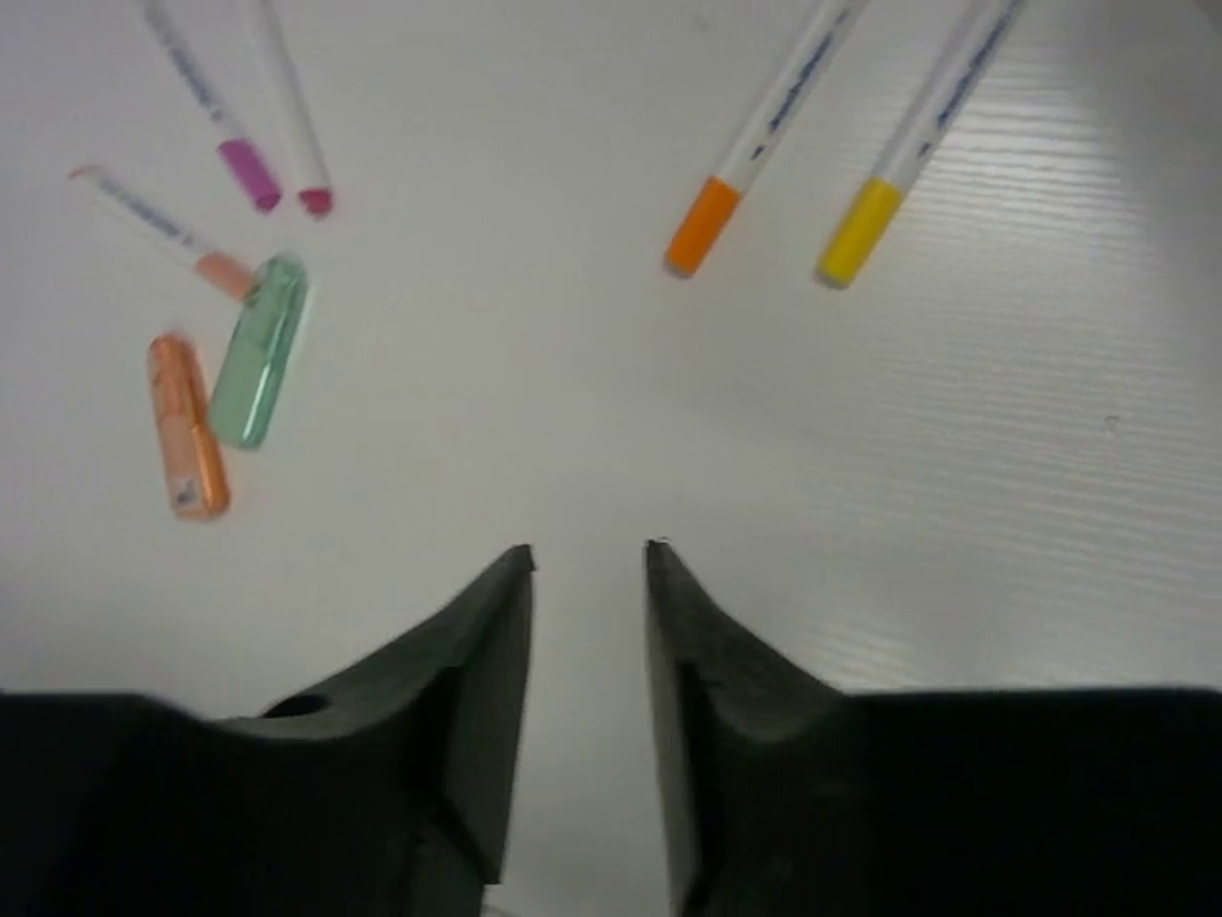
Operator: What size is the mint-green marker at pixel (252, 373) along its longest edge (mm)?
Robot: 89 mm
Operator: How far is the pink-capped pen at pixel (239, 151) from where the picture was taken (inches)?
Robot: 13 in
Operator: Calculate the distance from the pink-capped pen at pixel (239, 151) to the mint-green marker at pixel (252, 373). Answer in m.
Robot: 0.10 m
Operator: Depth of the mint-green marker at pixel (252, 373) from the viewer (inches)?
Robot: 13 in
